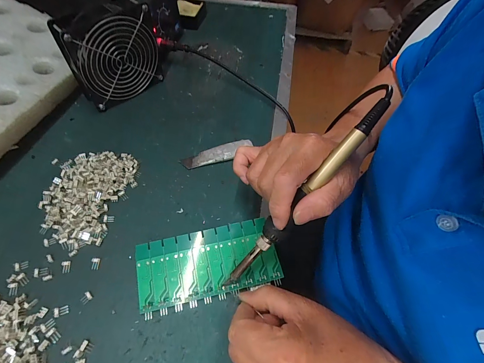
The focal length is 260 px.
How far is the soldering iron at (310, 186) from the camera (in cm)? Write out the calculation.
Edge pixels: (385, 85), (235, 282)
Physical span parallel to the image plane ≈ 21.1 cm
Span in pixels = √((385 − 235)² + (282 − 85)²) = 248 px
Depth = focal length × physical span ÷ span in pixels = 260 × 21.1 ÷ 248 = 22.1 cm
